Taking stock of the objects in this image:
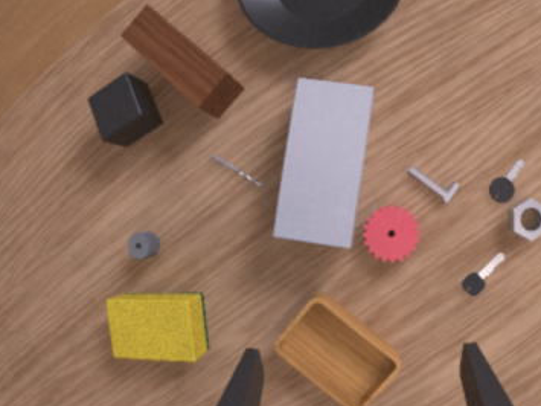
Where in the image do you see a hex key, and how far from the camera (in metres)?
(433, 185), 0.367 metres

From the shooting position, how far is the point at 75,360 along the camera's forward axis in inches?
17.86

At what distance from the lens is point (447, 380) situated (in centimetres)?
36.8

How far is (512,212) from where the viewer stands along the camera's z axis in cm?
34.5

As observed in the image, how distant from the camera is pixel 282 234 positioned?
1.162 ft

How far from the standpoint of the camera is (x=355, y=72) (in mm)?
390

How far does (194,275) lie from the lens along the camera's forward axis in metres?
0.421

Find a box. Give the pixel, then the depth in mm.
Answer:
(323,162), 348 mm

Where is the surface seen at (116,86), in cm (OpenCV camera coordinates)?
(-14.2, -10.4, 39.2)

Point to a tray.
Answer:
[339,353]

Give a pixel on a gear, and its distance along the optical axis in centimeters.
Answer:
[390, 223], 36.8 centimeters

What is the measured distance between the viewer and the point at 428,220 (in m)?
0.374

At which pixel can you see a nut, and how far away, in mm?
[540,220], 341 mm

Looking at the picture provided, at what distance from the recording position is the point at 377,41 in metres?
0.386
